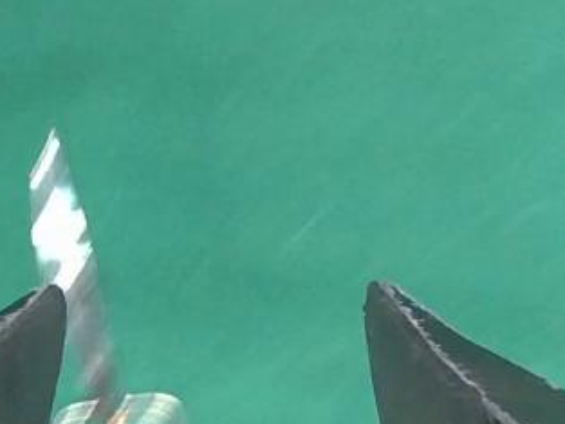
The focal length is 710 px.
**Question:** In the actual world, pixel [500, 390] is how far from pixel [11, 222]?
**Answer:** 20.2 cm.

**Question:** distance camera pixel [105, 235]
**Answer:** 25.5 cm.

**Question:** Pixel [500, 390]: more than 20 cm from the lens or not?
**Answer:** No.

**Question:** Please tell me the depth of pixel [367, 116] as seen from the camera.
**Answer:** 25.1 cm.

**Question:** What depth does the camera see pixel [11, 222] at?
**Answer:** 24.9 cm.

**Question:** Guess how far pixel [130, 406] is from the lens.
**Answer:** 28.3 cm.

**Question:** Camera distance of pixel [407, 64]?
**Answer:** 24.6 cm.

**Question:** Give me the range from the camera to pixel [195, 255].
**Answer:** 26.2 cm.

